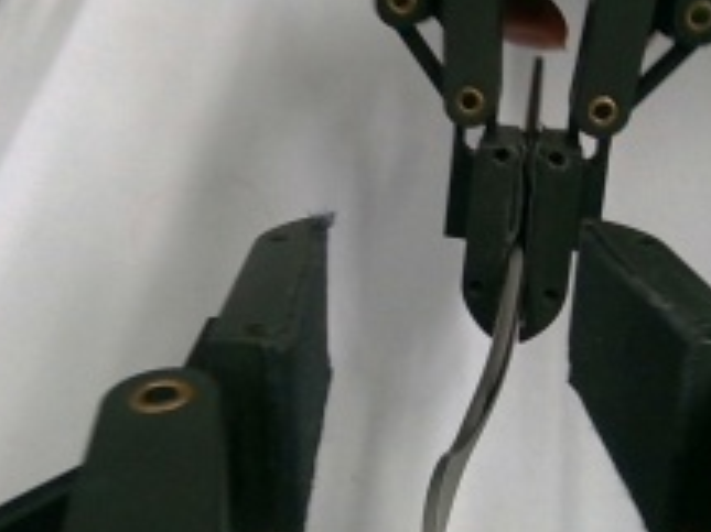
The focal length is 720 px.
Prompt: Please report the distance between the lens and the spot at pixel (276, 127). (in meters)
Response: 0.230 m

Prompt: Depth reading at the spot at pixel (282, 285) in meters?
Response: 0.088 m

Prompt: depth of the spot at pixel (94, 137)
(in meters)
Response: 0.227 m

